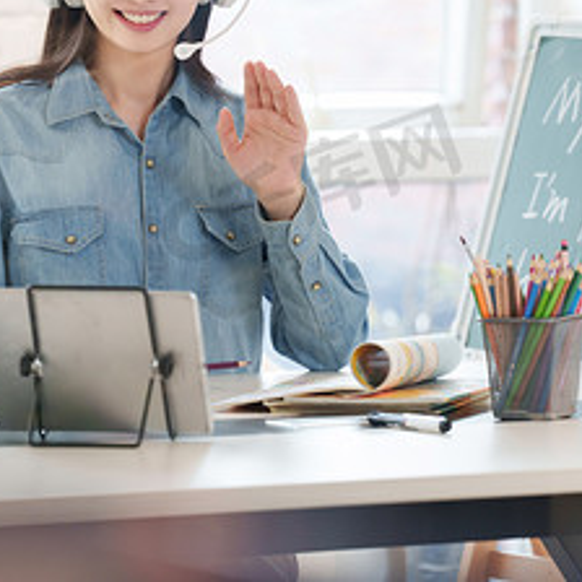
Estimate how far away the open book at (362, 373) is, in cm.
325.8
